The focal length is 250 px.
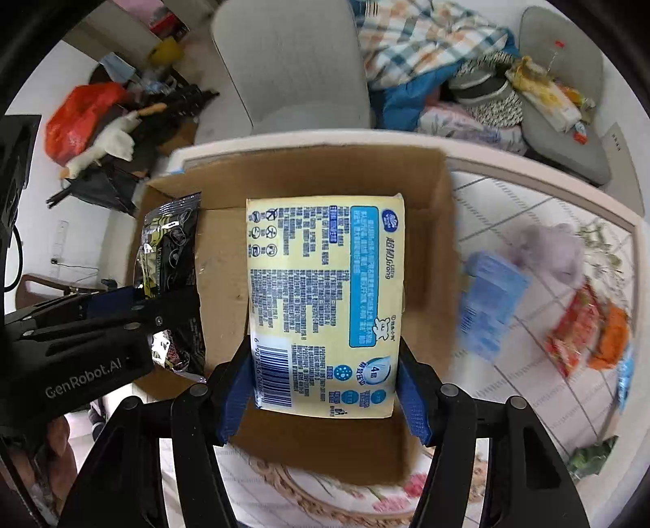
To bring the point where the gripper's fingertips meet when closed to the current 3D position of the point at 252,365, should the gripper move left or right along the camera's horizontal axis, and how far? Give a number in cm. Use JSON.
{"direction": "left", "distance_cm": 3.1}

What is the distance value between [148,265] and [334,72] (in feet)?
2.094

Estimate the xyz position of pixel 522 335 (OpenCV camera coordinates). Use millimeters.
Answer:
(221, 66, 205)

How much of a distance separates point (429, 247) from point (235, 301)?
229mm

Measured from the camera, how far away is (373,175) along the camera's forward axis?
0.659 ft

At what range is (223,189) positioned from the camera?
261mm

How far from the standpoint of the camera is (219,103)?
1367 millimetres

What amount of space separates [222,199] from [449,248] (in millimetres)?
262

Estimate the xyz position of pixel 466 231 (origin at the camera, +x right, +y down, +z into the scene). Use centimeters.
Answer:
(15.6, -4.8, 23.6)

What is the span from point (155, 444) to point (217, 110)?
1.900m

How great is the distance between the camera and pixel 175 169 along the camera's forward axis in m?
0.378

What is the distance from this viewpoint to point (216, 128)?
1.326 meters

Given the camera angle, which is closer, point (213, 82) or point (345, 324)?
point (345, 324)

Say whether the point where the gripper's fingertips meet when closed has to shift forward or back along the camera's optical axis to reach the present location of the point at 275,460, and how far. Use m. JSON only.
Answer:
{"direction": "forward", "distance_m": 0.023}

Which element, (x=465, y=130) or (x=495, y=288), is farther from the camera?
(x=465, y=130)

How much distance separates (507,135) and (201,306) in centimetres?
92.8

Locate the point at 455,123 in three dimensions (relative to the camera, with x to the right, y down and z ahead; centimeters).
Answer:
(42.0, -47.9, 59.7)

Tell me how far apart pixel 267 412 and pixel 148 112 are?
1765 millimetres

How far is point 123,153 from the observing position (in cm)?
95.3

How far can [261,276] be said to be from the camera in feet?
0.308

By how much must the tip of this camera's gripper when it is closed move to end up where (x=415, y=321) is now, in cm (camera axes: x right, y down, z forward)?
(9.2, 0.9, 10.6)

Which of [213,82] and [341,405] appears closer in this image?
[341,405]

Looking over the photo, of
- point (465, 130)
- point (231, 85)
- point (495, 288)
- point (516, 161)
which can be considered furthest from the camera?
point (231, 85)

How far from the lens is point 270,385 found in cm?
9.8

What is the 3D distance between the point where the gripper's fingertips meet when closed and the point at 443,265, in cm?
9.9

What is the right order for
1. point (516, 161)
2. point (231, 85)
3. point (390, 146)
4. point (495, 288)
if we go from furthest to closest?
1. point (231, 85)
2. point (516, 161)
3. point (495, 288)
4. point (390, 146)

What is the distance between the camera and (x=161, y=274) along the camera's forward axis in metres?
0.152
